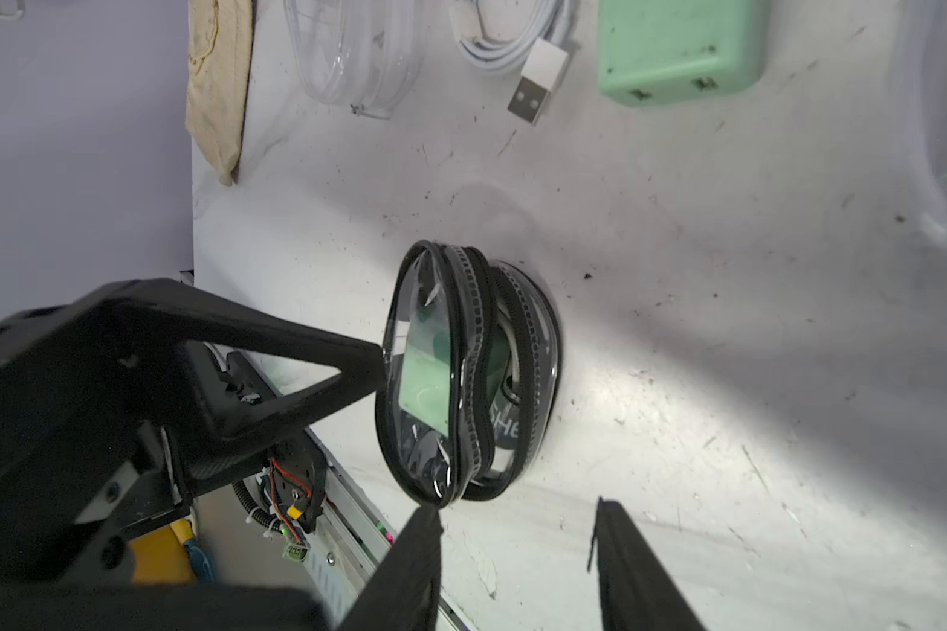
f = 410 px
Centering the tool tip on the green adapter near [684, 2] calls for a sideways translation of 4.2 cm to the right.
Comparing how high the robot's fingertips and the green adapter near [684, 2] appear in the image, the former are lower.
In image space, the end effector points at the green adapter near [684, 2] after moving up.
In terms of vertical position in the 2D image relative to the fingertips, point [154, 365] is further up.
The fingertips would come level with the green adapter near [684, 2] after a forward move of 5.9 cm.
